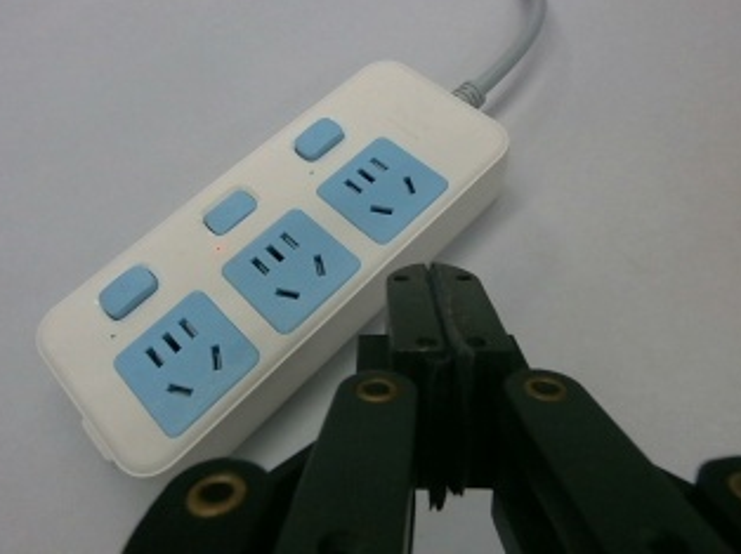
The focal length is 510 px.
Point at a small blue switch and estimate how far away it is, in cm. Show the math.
Location: (130, 288)
Edges: (106, 310), (149, 273)
Span in pixels = √((149 − 106)² + (310 − 273)²) = 57 px
Actual span ≈ 1.7 cm
Distance = focal length × actual span ÷ span in pixels = 510 × 1.7 ÷ 57 = 15.2 cm
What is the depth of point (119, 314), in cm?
16.1
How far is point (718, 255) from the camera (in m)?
0.19
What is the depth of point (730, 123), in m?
0.22
